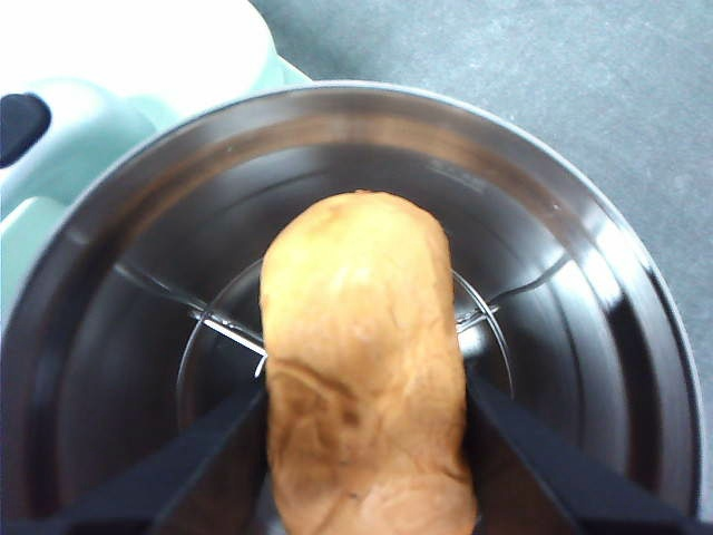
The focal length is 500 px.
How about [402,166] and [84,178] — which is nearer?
[402,166]

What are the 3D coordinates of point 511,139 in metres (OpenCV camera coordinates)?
(0.034, -0.029, 0.116)

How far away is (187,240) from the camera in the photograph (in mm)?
134

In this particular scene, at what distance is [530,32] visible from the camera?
283mm

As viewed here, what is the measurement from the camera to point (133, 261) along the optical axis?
0.126 m

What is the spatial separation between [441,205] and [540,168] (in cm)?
2.9

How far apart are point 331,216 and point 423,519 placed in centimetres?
6.2

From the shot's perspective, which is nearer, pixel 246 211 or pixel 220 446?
pixel 220 446

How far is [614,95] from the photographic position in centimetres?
27.7

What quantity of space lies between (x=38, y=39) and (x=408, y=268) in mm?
159

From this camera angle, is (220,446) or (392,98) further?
(392,98)

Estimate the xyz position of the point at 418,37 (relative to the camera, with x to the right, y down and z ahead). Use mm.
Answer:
(29, -127, 281)

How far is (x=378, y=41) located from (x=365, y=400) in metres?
0.237

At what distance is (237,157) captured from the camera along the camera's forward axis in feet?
0.408

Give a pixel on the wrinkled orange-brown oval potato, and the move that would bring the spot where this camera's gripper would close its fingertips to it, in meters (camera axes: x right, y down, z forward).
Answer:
[362, 369], offset (-0.002, -0.010, -0.027)

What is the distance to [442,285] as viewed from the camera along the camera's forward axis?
0.106 metres

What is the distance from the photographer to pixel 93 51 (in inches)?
6.69

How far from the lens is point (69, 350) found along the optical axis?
11.8 cm
